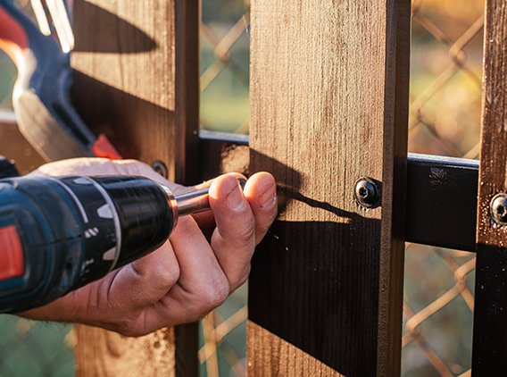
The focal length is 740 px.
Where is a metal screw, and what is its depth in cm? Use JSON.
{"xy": [366, 192], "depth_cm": 40.6}
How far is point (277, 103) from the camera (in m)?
0.439
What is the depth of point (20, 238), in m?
0.312
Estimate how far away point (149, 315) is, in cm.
47.2
